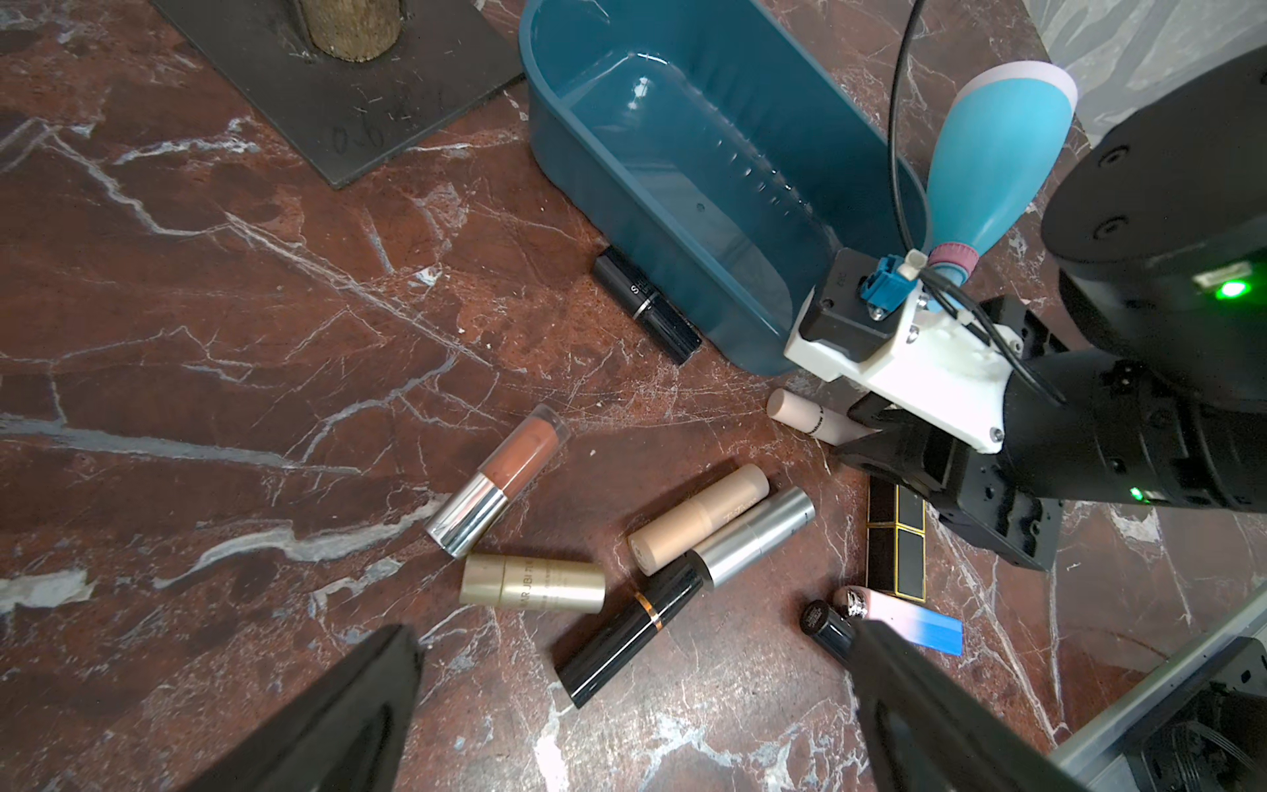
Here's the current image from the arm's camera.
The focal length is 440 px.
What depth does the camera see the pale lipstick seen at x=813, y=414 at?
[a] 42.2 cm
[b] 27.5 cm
[b]
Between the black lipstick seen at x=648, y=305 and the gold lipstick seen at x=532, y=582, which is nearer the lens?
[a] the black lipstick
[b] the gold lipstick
[b]
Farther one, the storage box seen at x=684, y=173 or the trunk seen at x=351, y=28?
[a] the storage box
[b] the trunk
[a]
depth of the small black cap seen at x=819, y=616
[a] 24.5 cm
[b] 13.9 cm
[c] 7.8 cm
[a]
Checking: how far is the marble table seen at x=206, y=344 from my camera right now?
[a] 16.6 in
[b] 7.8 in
[b]
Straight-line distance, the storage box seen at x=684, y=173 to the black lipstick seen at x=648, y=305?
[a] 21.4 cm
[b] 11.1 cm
[b]
